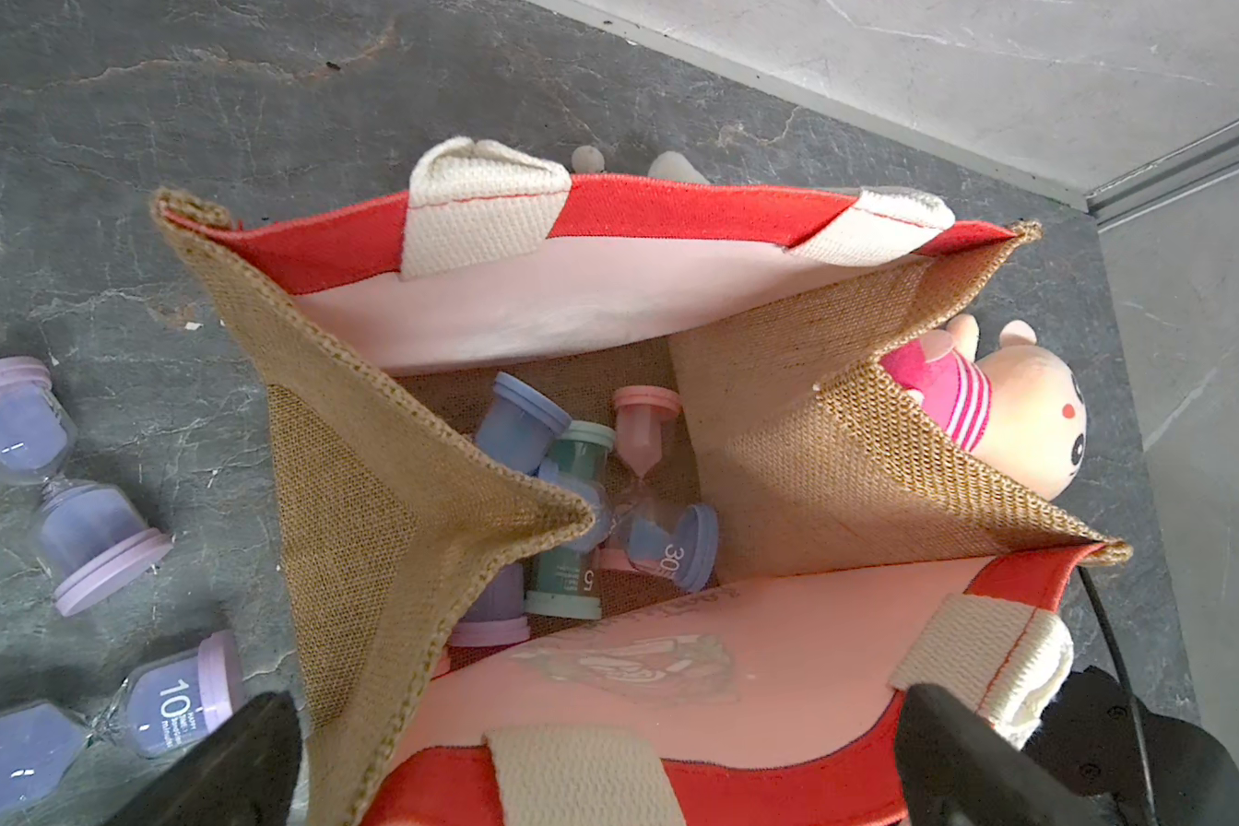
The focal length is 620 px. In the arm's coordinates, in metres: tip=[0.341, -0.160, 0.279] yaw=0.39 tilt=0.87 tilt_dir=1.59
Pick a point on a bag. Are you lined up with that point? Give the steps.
Bag: pixel (683, 730)
Going straight down, the gripper lands at: (402, 643)
Gap right in the image ≈ 0.054 m
Gap up in the image ≈ -0.013 m
Image right, in the arm's axes = (cos(yaw), sin(yaw)) = (cos(0.39), sin(0.39)) = (0.925, 0.380)
Image up, in the arm's axes = (-sin(yaw), cos(yaw)) = (-0.380, 0.925)
Move = gap right · image right + gap up · image up = 0.054 · (0.925, 0.380) + (-0.013) · (-0.380, 0.925) = (0.055, 0.008) m
Goal = tip + move = (0.341, -0.160) + (0.055, 0.008) = (0.396, -0.152) m
Distance to move = √(0.055² + 0.008²) = 0.056 m
Lined up (within 0.02 m)? 0.056 ≥ 0.02, so no
